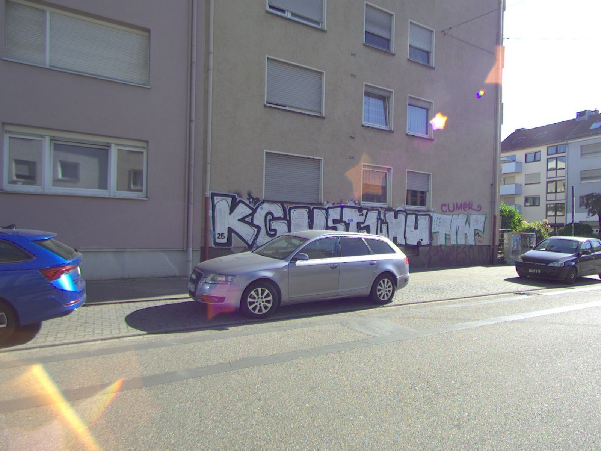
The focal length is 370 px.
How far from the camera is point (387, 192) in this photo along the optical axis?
44.8ft

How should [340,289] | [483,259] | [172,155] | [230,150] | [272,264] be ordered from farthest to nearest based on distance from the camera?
[483,259] → [230,150] → [172,155] → [340,289] → [272,264]

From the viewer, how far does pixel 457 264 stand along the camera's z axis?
14753 mm

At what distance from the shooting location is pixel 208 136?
34.2ft

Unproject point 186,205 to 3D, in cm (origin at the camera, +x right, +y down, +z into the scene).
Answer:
(-303, -52, 1002)

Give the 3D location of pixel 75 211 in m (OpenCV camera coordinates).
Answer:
(-5.29, -0.31, 8.88)

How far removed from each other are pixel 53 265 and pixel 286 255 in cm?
351

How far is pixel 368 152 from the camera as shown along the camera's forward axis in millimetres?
13097

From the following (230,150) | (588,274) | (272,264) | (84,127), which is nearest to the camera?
(272,264)

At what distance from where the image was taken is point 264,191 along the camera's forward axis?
11339mm

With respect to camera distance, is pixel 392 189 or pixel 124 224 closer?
pixel 124 224

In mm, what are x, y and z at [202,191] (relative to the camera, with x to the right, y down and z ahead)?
(-2700, -899, 10301)

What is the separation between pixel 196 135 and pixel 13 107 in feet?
12.9

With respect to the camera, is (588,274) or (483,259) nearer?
(588,274)

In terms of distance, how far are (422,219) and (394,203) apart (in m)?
1.57

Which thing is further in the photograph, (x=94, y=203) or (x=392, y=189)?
(x=392, y=189)

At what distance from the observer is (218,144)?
1052cm

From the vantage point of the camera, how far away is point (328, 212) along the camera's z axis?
12.3 meters

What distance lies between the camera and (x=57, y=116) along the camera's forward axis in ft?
28.6

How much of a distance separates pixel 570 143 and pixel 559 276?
134 feet

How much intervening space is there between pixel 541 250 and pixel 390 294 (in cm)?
675

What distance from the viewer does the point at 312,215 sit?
475 inches

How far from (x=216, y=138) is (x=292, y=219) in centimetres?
325
